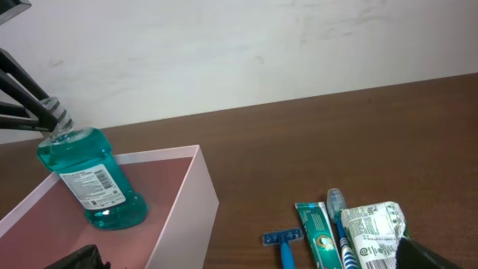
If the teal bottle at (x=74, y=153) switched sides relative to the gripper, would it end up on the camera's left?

no

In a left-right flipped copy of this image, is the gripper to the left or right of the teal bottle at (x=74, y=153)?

left

